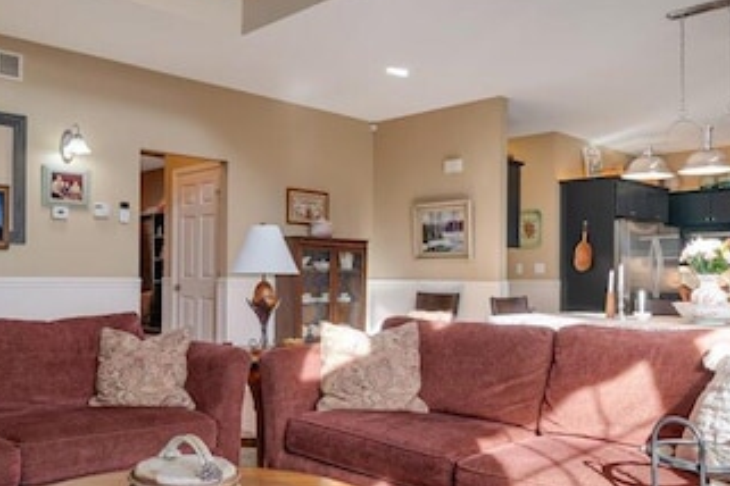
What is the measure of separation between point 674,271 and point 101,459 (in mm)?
7364

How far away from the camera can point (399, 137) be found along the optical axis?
6.94 meters

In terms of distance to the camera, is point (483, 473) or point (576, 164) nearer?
point (483, 473)

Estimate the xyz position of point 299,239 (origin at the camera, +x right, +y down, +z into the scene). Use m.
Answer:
(-0.60, -0.02, 6.01)

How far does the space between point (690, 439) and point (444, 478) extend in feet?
2.58

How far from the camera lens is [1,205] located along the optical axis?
174 inches

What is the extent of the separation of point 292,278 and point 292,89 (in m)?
1.64

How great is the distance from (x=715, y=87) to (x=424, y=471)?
5.00m

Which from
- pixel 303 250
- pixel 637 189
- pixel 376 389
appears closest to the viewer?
pixel 376 389

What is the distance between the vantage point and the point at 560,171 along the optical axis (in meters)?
7.60

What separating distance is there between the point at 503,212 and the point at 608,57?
5.10ft

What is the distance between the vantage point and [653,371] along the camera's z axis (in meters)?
2.63

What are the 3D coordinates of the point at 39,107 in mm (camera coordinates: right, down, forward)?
(-2312, -958, 4645)

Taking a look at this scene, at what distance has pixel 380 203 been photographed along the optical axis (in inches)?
279

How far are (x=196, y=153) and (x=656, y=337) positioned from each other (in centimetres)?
399

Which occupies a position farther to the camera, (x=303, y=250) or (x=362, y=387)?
(x=303, y=250)

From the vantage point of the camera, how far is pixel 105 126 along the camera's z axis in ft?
16.4

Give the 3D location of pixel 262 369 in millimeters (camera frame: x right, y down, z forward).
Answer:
(-472, 575, 3029)

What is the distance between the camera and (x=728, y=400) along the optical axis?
2.16m

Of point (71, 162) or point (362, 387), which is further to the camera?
point (71, 162)

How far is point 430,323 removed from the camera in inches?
133

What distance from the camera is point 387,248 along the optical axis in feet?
22.9

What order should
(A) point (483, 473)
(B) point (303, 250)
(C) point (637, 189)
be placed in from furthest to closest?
(C) point (637, 189) → (B) point (303, 250) → (A) point (483, 473)
